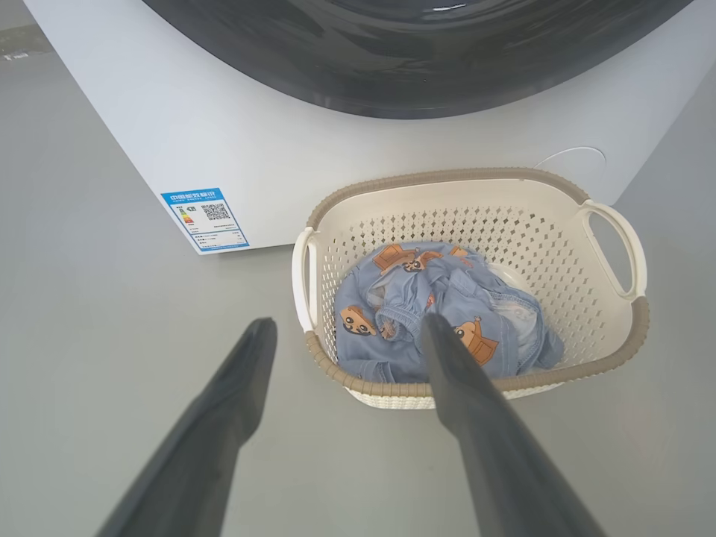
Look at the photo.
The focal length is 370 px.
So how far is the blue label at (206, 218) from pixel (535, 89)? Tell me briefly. Straight-line distance, the blue label at (206, 218) to pixel (535, 89): 362 millimetres.
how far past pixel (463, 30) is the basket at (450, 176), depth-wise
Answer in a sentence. Taking pixel (463, 30) as the reference, the basket at (450, 176) is farther away by 130 millimetres.
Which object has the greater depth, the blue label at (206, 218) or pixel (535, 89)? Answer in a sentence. Depth comparison of the blue label at (206, 218) and pixel (535, 89): the farther is the blue label at (206, 218).
